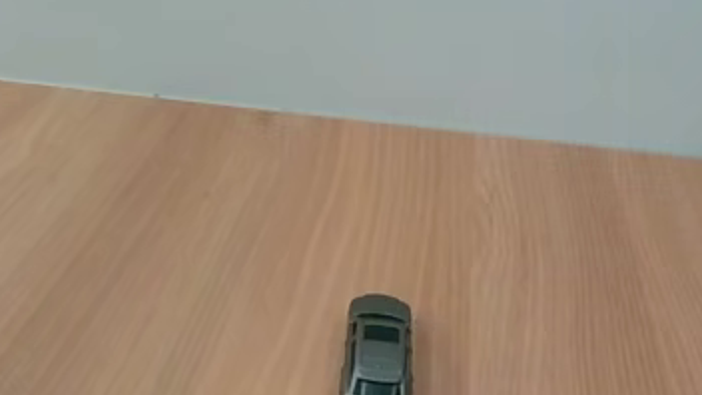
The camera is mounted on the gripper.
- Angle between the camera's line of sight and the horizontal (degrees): 33
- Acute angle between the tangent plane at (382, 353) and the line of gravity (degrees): 87
